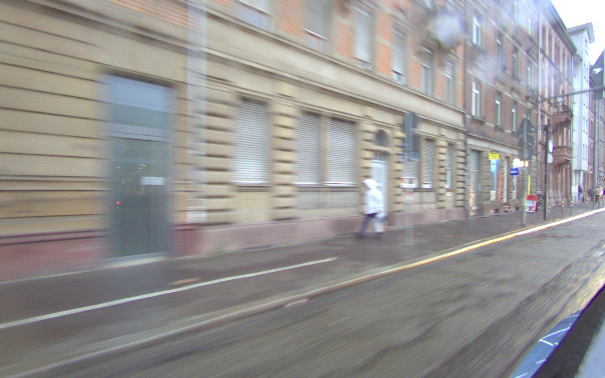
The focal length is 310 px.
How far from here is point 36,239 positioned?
476cm

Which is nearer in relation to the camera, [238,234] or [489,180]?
[238,234]

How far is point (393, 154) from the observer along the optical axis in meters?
11.1

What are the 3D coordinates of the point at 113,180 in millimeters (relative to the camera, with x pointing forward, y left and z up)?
(5742, 3391, 79)

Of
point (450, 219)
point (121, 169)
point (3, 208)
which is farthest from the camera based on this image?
point (450, 219)

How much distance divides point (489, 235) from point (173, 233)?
898 cm

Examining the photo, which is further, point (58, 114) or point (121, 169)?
point (121, 169)

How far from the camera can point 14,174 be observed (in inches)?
183

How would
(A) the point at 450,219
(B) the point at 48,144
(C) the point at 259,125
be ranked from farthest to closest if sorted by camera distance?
(A) the point at 450,219, (C) the point at 259,125, (B) the point at 48,144

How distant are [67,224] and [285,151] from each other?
182 inches

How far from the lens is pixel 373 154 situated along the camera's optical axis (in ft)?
38.5

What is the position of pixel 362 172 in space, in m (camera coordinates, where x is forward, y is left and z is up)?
(9.95, -2.03, 0.39)

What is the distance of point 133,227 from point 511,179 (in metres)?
21.1

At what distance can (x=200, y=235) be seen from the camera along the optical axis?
636 cm

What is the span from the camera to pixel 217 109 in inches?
262

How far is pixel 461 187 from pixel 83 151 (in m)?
14.5

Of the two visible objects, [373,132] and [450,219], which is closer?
[373,132]

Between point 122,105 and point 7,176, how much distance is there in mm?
2045

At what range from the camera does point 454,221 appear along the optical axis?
509 inches

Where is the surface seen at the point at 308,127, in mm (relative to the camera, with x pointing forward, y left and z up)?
(8778, -282, 1563)

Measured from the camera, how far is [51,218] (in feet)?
16.2

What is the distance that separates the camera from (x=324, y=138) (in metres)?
8.91

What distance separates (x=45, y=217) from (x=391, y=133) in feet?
32.2
